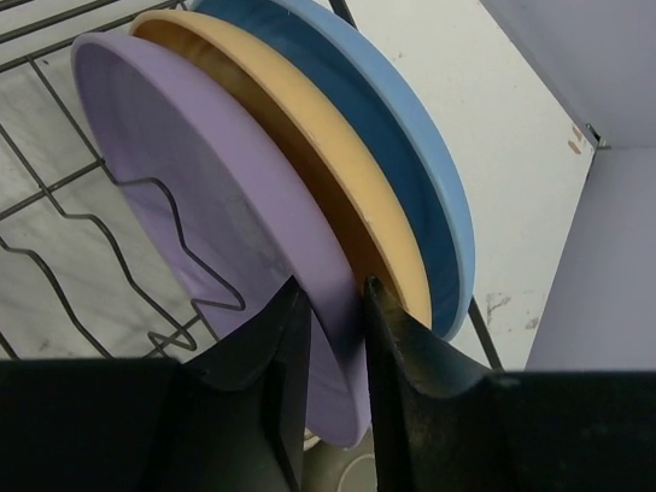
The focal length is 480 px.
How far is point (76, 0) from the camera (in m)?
0.264
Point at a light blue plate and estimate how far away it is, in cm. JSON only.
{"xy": [318, 42], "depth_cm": 16.0}
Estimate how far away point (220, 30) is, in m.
0.145
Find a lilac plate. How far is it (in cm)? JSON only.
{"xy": [216, 142], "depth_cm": 12.3}
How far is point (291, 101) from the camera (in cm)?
13.2
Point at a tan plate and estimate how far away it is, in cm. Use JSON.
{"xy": [350, 189], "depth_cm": 13.1}
